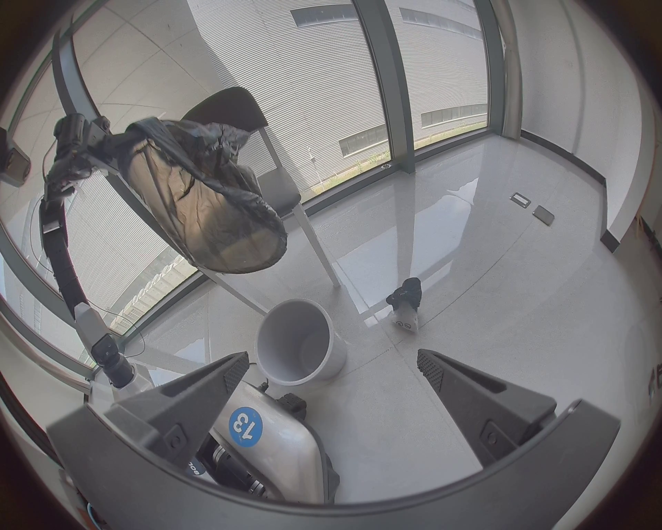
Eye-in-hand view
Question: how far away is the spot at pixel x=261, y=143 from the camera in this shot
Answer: approx. 0.788 metres

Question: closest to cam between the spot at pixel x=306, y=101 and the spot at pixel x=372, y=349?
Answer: the spot at pixel x=372, y=349

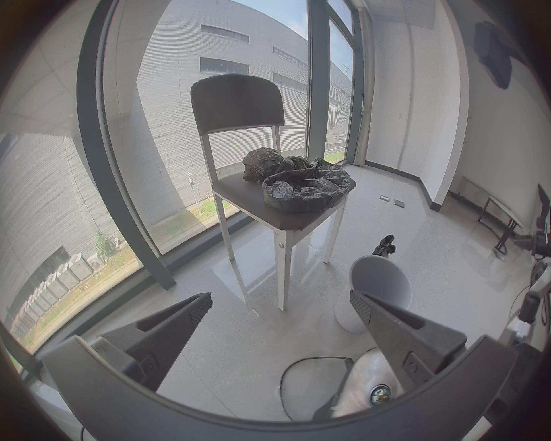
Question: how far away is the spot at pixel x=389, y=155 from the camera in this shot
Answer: approx. 2.119 metres

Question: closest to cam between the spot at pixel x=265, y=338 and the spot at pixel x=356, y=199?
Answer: the spot at pixel x=265, y=338

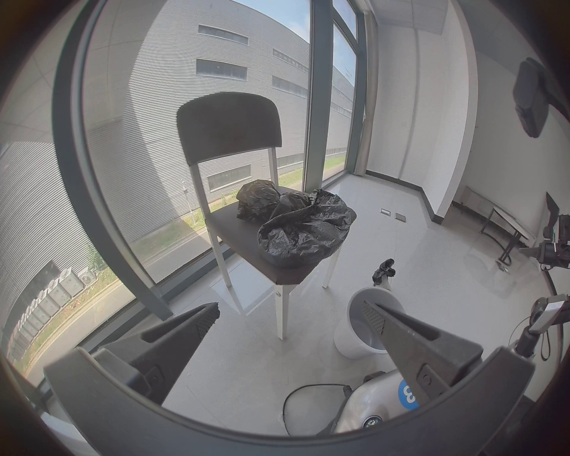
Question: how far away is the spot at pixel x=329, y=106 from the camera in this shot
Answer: approx. 1.019 metres

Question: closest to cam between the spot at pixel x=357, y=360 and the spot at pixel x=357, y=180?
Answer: the spot at pixel x=357, y=360

